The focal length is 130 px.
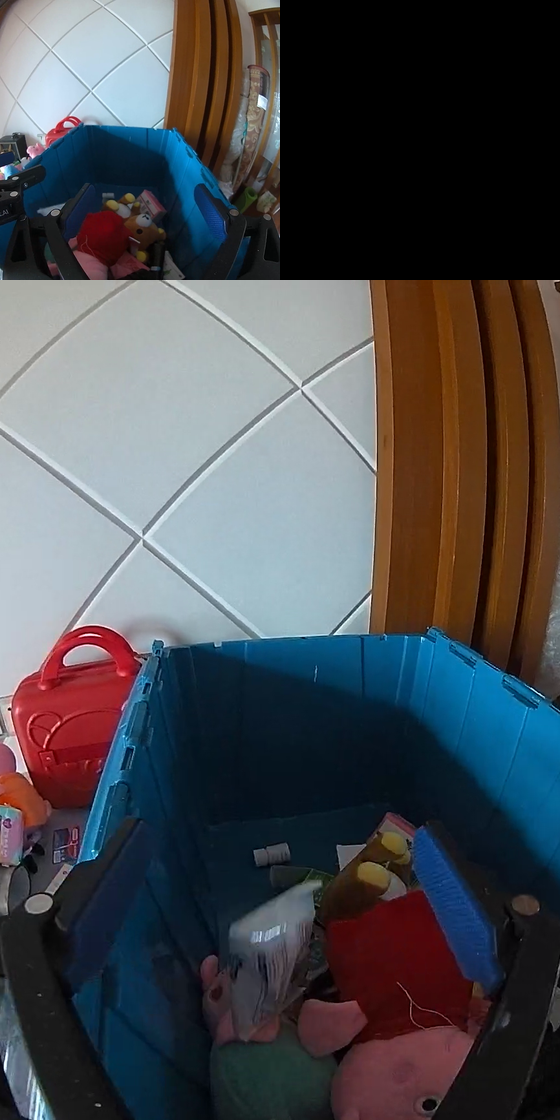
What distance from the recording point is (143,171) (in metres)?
0.593

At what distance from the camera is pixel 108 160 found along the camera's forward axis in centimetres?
58.0

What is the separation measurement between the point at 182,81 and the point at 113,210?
65.9 cm

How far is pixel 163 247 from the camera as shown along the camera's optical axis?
0.232 m

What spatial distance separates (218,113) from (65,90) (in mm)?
918

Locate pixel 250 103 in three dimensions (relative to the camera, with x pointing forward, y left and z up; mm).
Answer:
(702, -818, 288)

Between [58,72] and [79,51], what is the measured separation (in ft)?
0.566

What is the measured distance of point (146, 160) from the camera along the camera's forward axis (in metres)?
0.579

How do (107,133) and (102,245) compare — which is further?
(107,133)

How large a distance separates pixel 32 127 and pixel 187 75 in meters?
1.023

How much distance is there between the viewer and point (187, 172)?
327 millimetres

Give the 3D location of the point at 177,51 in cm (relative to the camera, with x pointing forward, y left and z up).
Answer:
(56.4, -18.7, 47.0)

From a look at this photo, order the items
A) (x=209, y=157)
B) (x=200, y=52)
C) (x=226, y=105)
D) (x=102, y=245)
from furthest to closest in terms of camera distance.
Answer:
(x=209, y=157) → (x=226, y=105) → (x=200, y=52) → (x=102, y=245)

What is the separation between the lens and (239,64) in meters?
0.572

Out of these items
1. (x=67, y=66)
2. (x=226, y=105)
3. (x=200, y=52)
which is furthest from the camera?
(x=226, y=105)

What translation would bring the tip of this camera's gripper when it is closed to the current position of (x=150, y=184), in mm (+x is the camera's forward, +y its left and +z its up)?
(486, -46, -173)

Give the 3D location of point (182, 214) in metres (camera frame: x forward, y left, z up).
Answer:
(0.297, -0.110, -0.193)

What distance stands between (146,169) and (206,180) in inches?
14.84

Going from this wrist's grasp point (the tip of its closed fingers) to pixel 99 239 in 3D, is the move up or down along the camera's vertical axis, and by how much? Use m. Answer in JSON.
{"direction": "down", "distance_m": 0.121}

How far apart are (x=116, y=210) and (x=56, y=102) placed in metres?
0.721

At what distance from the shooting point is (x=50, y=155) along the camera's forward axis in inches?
11.29

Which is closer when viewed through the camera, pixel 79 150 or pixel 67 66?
pixel 79 150

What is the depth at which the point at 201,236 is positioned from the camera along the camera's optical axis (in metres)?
0.187

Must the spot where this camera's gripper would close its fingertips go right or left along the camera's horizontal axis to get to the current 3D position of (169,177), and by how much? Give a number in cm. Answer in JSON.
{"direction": "right", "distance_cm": 10.2}

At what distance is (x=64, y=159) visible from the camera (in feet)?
1.168

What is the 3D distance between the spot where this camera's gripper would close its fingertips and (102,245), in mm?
153
